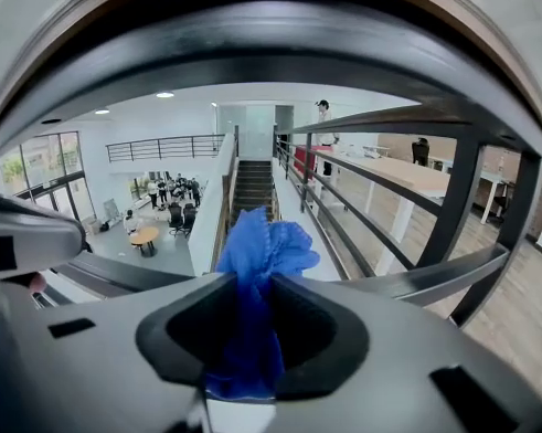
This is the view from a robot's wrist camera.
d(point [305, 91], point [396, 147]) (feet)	11.7
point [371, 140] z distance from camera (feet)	17.7
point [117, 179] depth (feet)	20.4
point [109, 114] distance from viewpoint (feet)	15.1
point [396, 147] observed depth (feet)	14.4
